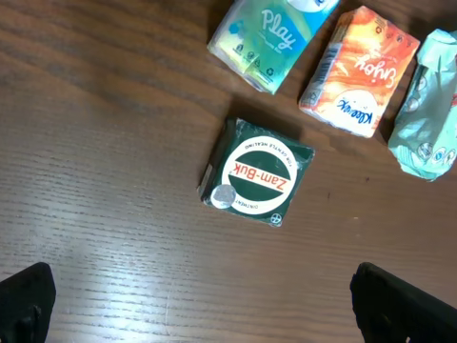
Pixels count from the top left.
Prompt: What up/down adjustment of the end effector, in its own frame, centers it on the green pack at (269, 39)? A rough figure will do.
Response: Up: 0.06m.

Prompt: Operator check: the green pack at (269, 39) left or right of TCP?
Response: Right.

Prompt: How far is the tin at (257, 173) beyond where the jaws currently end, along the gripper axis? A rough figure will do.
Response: Roughly 0.12m.

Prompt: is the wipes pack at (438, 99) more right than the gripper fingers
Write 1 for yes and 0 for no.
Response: 1

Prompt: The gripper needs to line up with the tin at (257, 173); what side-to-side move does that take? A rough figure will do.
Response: Right: 0.04m.

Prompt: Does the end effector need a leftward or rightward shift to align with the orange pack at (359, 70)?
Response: Right.

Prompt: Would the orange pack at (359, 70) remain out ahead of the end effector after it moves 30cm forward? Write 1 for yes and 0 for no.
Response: 0

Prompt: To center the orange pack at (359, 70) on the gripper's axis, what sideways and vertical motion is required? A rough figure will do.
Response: Right: 0.11m, up: 0.04m.

